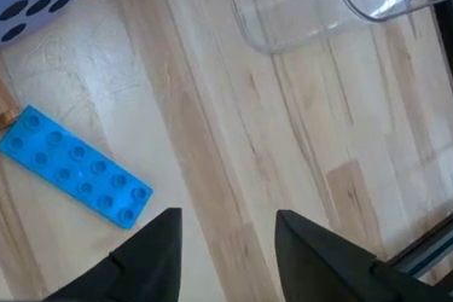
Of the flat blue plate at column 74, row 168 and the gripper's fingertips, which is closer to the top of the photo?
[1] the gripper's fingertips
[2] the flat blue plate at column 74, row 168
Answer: 2
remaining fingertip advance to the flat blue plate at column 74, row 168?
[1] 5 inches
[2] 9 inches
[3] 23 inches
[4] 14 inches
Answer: 1
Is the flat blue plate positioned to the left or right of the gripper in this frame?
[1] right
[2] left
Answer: 2
